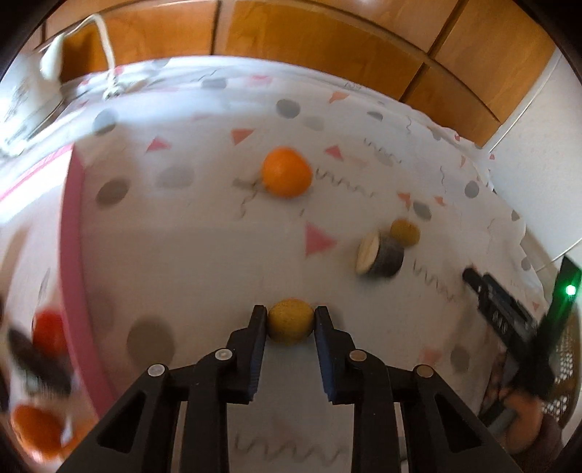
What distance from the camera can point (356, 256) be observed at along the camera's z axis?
0.540 feet

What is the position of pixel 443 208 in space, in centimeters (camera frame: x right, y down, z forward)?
(20.3, -5.9, 24.0)

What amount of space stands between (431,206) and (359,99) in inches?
6.98

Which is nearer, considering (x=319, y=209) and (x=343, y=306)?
(x=343, y=306)

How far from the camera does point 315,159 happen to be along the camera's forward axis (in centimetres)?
20.7

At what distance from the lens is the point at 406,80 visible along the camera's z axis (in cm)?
30.0

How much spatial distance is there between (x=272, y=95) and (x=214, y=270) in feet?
0.729

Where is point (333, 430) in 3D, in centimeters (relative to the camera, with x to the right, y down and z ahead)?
(2.6, 10.4, 9.9)

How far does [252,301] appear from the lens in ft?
0.417

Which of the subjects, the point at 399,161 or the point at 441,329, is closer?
the point at 441,329

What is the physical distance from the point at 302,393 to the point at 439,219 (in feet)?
0.790

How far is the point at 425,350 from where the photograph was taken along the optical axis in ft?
0.459

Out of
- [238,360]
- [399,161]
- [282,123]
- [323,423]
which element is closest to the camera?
[238,360]

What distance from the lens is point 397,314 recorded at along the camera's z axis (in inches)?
5.91

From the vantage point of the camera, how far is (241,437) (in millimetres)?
87

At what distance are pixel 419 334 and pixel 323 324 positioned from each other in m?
0.105

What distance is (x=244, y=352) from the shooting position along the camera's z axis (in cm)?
7.7

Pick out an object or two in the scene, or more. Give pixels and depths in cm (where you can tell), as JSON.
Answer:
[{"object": "small yellow-brown round fruit", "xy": [291, 325], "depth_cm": 10.2}, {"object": "orange fruit", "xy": [36, 429]}, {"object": "red fruit", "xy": [49, 330]}, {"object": "pink-rimmed container", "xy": [75, 255]}]
